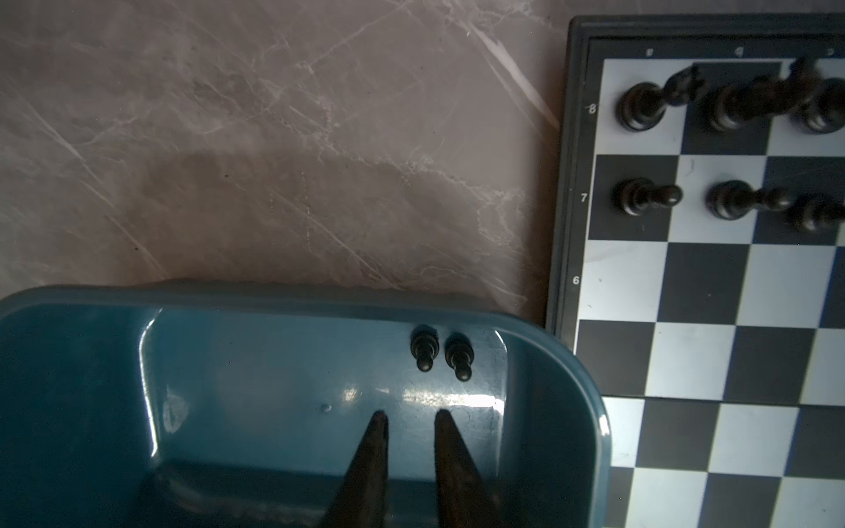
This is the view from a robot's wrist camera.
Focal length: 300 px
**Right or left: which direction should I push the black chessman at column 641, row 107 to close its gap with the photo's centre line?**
left

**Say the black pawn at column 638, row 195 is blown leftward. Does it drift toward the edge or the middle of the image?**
the middle

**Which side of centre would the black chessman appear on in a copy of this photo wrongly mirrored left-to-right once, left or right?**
left

